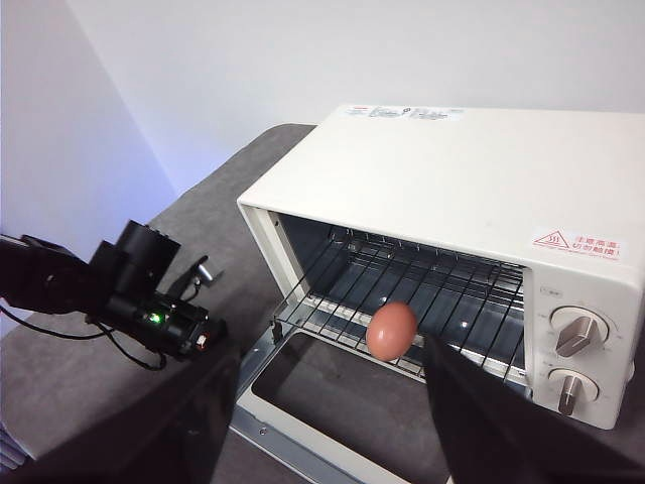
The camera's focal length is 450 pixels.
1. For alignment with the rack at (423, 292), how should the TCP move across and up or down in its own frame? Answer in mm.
111 millimeters right and 183 millimeters down
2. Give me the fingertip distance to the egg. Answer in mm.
about 327 millimeters
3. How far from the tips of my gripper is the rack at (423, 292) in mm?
about 436 millimeters
